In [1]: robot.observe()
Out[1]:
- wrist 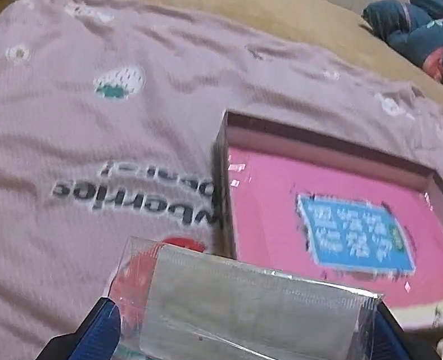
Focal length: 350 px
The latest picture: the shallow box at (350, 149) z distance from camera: 0.386 m
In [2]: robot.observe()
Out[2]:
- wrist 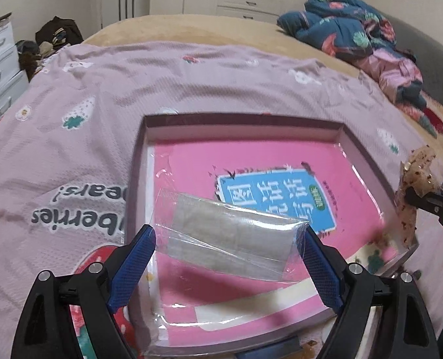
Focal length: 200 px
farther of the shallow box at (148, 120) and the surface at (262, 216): the shallow box at (148, 120)
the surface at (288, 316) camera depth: 0.134 m
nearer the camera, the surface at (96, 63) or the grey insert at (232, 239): the grey insert at (232, 239)
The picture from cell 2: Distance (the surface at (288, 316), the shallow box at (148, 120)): 0.245 m
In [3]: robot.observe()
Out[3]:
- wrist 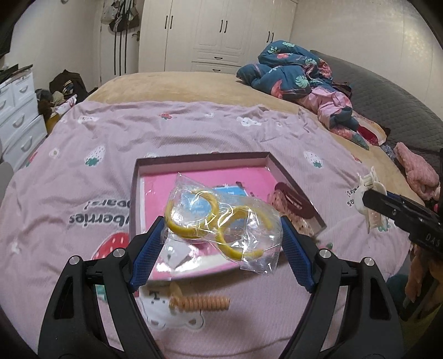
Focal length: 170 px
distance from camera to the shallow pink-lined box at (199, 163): 0.356 m
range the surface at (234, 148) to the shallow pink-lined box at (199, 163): 0.125 m
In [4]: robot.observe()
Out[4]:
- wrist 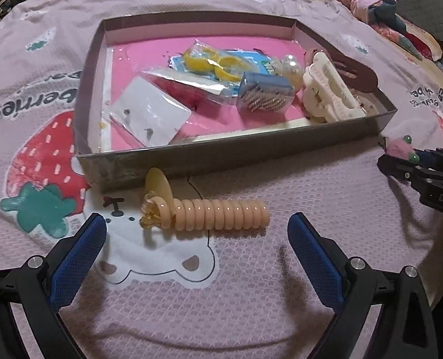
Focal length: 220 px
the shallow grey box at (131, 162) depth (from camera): 0.114 m
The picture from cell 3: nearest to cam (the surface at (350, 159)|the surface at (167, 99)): the surface at (350, 159)
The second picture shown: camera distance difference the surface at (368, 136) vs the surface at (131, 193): 0.154 m
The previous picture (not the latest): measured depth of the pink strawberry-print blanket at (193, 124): 0.495 m
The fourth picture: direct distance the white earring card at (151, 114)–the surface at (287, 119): 0.121 m
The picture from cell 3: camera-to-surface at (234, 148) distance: 0.440 m
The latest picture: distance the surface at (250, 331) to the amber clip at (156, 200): 0.090 m
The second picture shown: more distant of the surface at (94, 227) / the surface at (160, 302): the surface at (94, 227)
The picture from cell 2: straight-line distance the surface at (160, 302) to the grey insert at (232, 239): 0.090 m
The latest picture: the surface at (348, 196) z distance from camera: 0.161 m
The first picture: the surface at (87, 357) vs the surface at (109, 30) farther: the surface at (109, 30)
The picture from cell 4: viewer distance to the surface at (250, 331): 0.100 m
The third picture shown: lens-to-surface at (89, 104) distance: 0.503 m
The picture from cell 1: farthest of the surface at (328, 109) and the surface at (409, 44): the surface at (409, 44)
